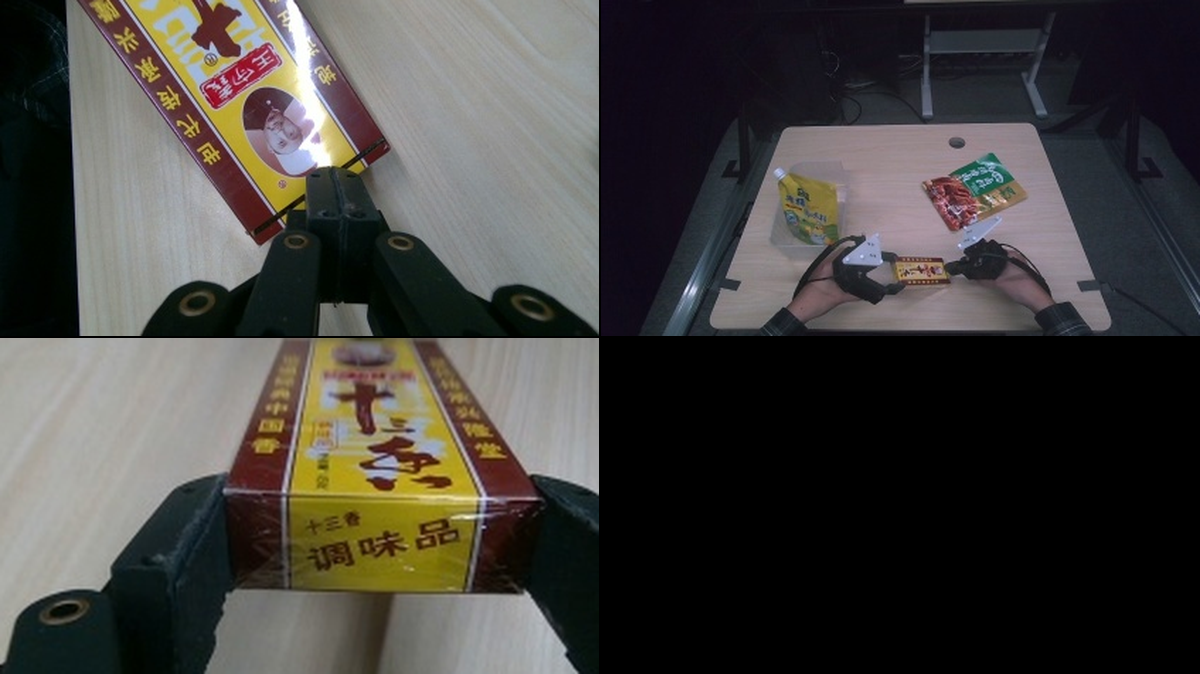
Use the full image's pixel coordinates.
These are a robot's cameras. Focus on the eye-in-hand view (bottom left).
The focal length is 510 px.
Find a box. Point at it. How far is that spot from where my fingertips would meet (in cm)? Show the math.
Where the fingertips would meet: at (379, 508), depth: about 11.2 cm
Box: at (381, 473), depth: about 9.2 cm
Ahead = object depth - fingertip depth = 9.2 - 11.2 = -2.0 cm
Right of the fingertips: about -0.2 cm
Down from the fingertips: about -0.8 cm
Total distance = sqrt(ahead^2 + right^2 + down^2) = sqrt((-2.0)^2 + (-0.2)^2 + (-0.8)^2) = 2.2 cm
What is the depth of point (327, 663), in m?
0.15
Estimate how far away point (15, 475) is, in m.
0.19
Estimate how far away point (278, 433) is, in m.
0.11
